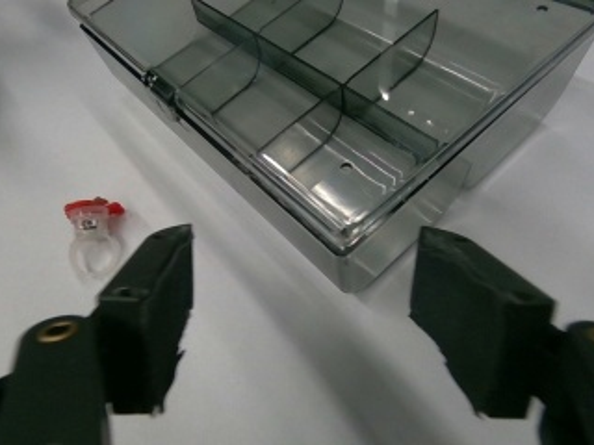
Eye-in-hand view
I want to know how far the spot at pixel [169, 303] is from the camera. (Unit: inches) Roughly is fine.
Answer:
Close to 3 inches.
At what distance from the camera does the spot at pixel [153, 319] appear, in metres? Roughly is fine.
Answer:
Estimated at 0.07 metres.
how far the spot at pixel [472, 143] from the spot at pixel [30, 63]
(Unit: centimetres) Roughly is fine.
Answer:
Around 29 centimetres, point to point.
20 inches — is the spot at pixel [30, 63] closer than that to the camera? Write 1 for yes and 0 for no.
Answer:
1
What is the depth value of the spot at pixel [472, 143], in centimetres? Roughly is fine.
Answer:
That's 13 centimetres.
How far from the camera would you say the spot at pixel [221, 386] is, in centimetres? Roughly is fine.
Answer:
14 centimetres, roughly.
